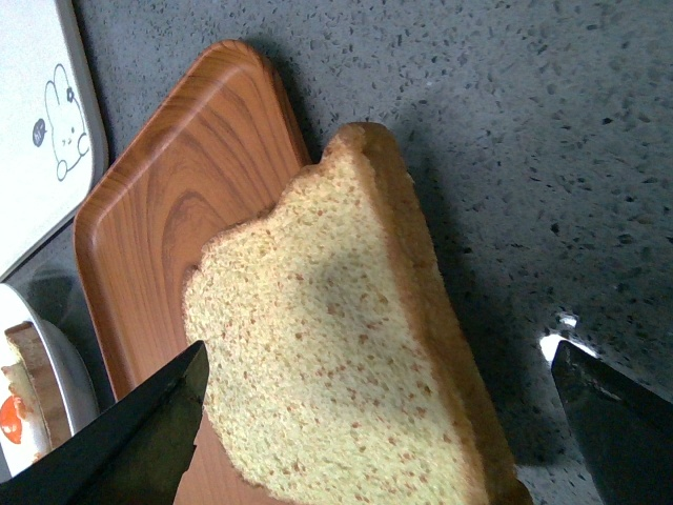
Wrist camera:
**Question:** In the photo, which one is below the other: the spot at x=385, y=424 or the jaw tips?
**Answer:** the spot at x=385, y=424

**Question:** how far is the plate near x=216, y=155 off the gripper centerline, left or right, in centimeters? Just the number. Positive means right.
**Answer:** -6.4

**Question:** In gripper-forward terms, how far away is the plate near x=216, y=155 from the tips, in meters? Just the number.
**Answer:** 0.113

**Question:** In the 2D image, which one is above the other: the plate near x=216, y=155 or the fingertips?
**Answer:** the plate near x=216, y=155

